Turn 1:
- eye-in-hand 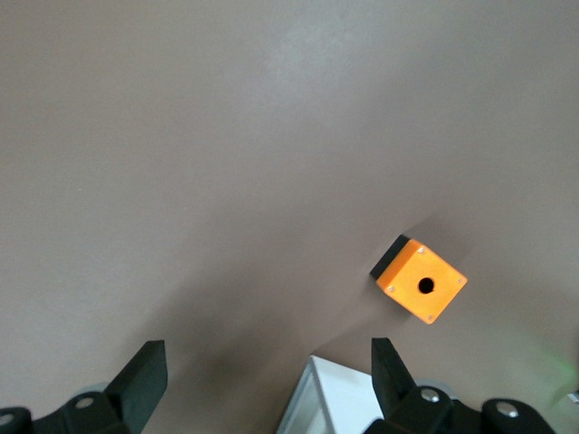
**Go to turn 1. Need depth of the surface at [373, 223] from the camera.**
0.47 m

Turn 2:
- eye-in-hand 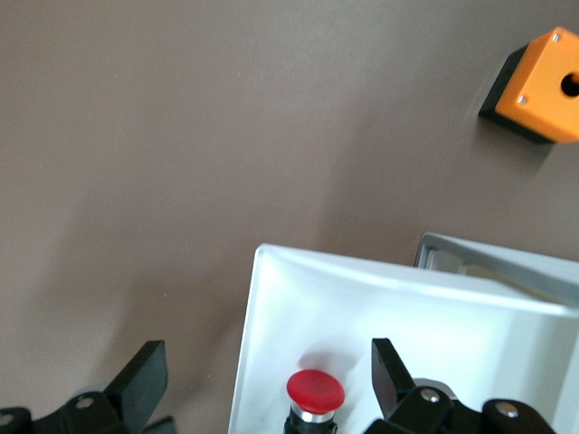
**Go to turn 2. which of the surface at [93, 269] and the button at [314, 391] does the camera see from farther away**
the surface at [93, 269]

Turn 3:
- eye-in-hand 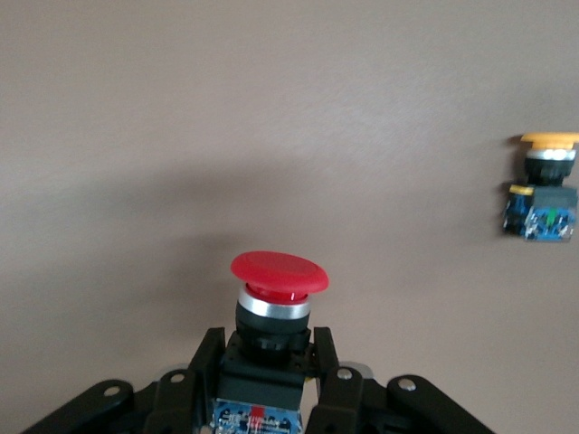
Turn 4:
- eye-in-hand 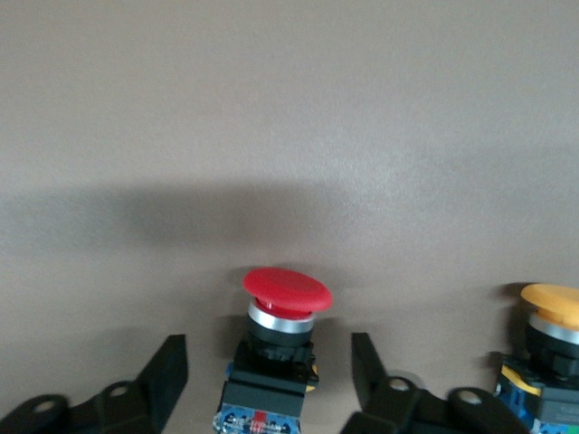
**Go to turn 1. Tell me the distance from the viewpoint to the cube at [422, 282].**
0.43 m

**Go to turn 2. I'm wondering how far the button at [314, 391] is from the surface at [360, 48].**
0.33 m

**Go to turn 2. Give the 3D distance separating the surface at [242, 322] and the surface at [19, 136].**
0.32 m

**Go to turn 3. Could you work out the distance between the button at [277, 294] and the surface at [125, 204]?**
0.18 m

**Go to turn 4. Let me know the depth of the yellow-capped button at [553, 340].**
0.15 m

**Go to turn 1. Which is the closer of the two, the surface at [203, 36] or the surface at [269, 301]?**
the surface at [203, 36]

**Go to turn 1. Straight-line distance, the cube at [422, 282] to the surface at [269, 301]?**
0.20 m

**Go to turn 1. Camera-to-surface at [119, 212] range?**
0.44 m

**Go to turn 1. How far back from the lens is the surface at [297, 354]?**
0.49 m

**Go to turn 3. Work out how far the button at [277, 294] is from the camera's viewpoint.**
0.13 m

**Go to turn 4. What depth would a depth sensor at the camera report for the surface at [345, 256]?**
0.17 m

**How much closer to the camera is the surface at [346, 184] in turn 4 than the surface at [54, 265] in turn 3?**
0.11 m

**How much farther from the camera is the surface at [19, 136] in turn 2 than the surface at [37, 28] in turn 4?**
0.22 m

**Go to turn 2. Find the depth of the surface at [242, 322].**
0.41 m

